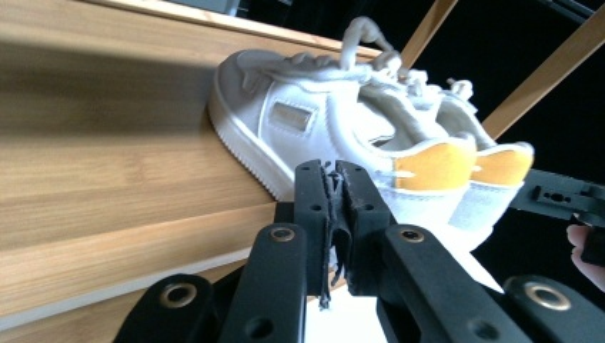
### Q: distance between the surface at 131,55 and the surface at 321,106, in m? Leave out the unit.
0.136

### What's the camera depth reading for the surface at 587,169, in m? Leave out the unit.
0.843

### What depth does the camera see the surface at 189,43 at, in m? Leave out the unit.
0.232

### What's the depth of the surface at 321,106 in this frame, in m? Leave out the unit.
0.141

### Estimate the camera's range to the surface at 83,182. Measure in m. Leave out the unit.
0.126

